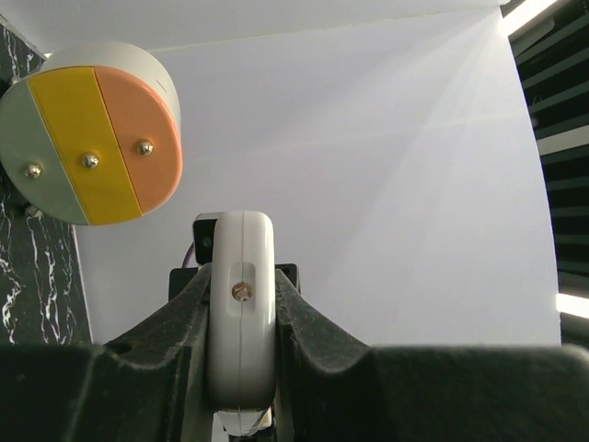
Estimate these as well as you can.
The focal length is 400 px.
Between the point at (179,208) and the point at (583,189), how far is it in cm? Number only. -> 228.6
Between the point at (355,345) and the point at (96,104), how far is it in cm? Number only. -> 50.2
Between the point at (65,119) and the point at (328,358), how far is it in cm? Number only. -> 52.3
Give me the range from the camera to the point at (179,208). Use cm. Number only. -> 81.1
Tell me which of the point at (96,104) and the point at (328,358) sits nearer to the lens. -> point at (328,358)
